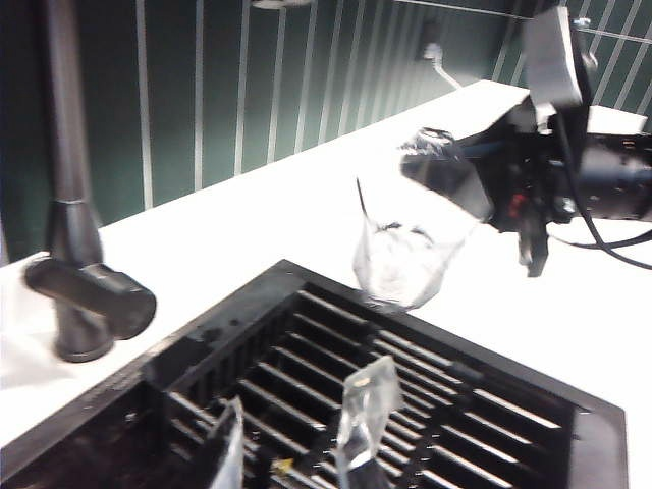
depth from camera for the ribbed black rack at 428,392 -> 48.9cm, roughly.
Calculate the distance from the ribbed black rack at 428,392 to pixel 61,165. -> About 39.3cm apart.
Tell me the distance from the viewpoint to pixel 61,165. -> Approximately 31.7cm.
distance camera pixel 336,77 -> Maybe 78.5cm.
